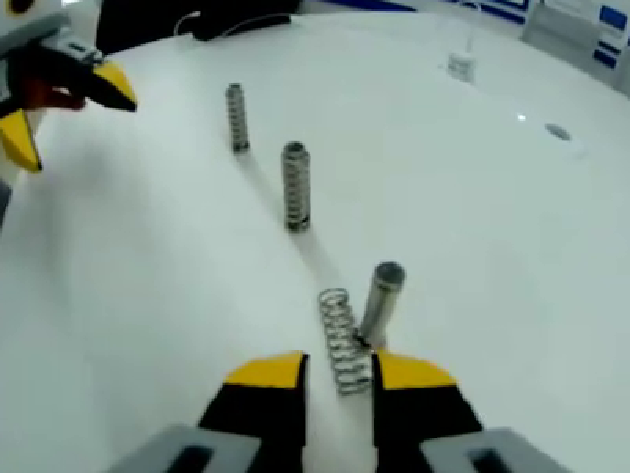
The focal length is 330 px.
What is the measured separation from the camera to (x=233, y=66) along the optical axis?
0.419 meters

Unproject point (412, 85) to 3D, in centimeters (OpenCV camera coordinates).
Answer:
(12.2, -18.9, 37.3)

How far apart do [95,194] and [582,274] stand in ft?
1.220

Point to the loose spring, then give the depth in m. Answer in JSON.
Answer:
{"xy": [340, 341], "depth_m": 0.151}

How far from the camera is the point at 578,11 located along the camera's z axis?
1.100 m

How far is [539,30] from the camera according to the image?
1255mm

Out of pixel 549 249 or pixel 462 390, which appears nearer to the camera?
pixel 462 390

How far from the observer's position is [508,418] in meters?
0.119

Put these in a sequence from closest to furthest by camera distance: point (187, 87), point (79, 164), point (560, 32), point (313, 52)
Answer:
1. point (79, 164)
2. point (187, 87)
3. point (313, 52)
4. point (560, 32)

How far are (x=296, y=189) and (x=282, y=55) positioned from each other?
37.2 cm

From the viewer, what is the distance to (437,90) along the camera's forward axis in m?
0.366

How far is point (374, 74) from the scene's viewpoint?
0.395 metres

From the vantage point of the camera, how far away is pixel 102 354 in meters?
0.141

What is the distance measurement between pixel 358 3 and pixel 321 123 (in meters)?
3.360

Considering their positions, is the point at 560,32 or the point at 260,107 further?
the point at 560,32

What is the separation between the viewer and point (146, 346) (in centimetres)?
14.8

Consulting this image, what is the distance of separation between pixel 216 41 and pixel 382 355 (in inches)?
24.87

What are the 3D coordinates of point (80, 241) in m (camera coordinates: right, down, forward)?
(-0.167, 0.008, 0.193)
